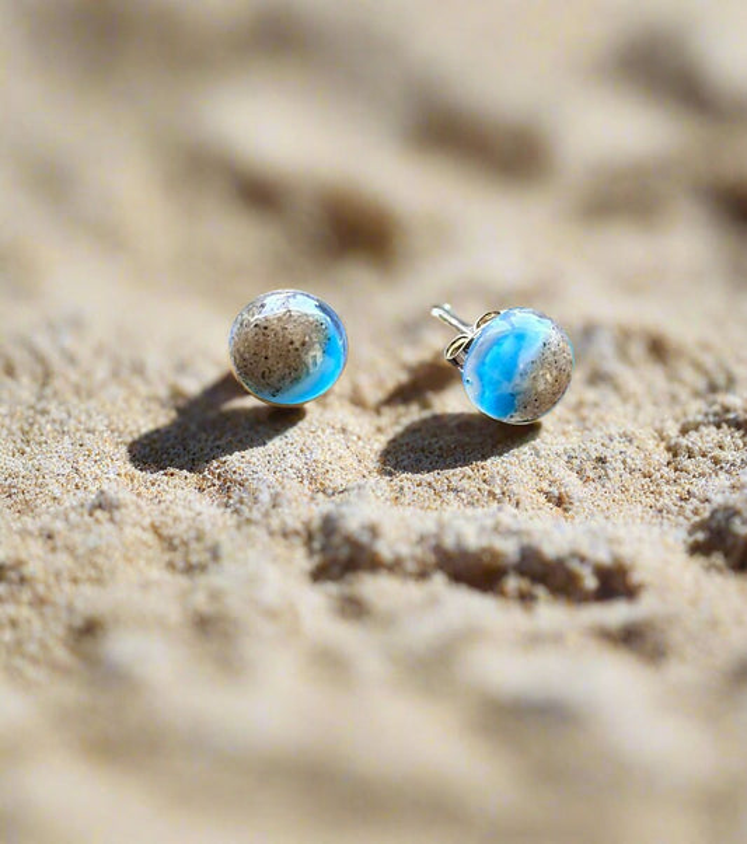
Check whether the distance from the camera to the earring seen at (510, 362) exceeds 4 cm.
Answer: yes
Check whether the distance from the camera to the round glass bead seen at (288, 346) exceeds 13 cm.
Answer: no
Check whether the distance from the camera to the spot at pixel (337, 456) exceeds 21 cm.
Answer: no
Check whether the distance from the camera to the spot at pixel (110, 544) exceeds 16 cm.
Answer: no
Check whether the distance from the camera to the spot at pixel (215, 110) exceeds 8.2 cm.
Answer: yes
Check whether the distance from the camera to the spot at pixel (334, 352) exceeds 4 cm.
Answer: yes
